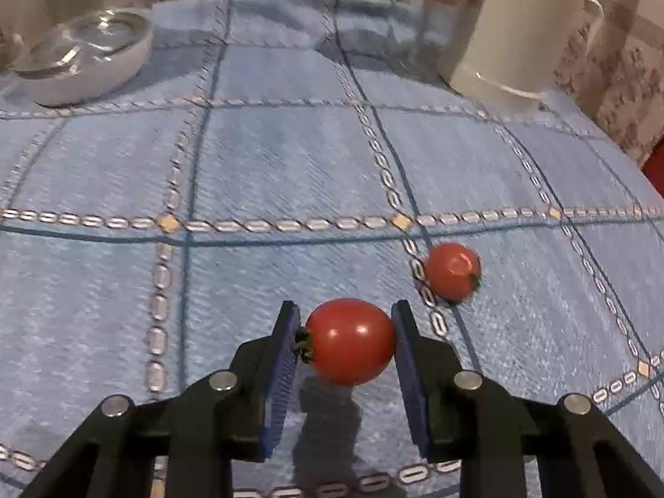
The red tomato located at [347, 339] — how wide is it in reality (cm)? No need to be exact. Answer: 3
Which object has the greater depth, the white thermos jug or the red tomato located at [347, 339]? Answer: white thermos jug
